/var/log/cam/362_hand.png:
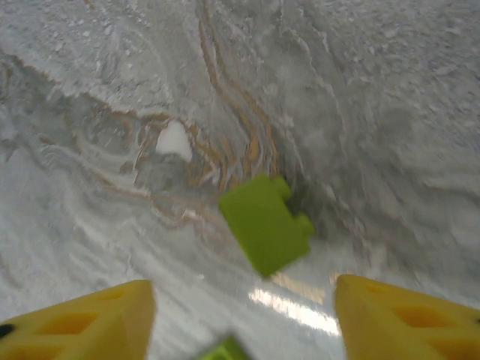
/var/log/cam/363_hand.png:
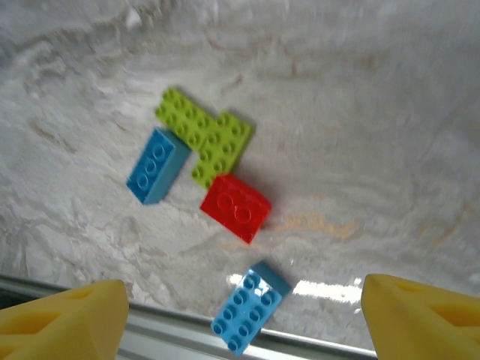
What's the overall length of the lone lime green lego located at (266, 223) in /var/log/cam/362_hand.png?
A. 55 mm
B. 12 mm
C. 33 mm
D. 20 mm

C.

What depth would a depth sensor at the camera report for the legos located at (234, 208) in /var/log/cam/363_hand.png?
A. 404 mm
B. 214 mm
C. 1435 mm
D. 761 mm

B.

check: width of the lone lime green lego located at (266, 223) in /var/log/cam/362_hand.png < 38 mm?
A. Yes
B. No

A.

